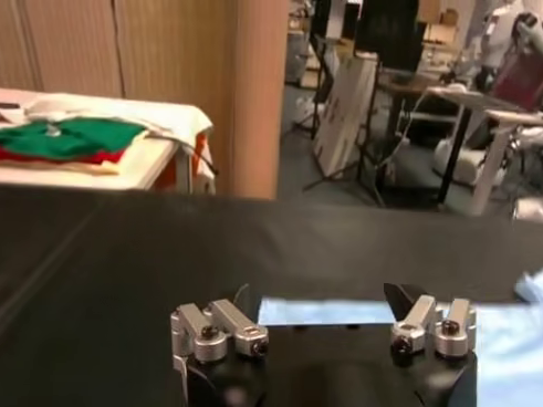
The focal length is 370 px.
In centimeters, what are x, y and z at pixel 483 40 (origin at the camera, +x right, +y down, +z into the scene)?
(157.9, -121.2, 255.0)

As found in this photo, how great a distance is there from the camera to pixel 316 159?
316.4 centimetres

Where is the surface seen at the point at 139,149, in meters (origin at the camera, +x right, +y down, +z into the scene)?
(-0.261, -0.107, 0.753)

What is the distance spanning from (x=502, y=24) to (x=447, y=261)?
2.772 meters

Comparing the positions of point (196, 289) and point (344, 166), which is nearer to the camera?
point (196, 289)

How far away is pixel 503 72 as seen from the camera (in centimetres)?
174.9

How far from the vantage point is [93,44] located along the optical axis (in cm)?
158.1

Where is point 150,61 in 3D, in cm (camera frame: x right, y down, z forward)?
(-51.3, -61.0, 161.0)

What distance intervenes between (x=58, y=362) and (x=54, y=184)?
35.8cm

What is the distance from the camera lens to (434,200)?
2.499m

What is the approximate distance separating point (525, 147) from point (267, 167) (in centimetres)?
142.1

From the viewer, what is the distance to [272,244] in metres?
0.488

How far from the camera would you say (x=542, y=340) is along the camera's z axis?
1.182 feet

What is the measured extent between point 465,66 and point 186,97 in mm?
2291

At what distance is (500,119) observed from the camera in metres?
1.532

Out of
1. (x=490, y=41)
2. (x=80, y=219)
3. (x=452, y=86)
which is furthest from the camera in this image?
(x=490, y=41)

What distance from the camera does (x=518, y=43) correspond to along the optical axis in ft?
7.894

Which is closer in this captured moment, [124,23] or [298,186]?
[124,23]

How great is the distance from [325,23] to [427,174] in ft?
4.924

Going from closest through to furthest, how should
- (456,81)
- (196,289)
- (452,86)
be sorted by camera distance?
(196,289)
(452,86)
(456,81)

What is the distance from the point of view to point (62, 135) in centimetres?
67.8

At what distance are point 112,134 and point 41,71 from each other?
4.597ft

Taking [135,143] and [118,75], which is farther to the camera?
[118,75]
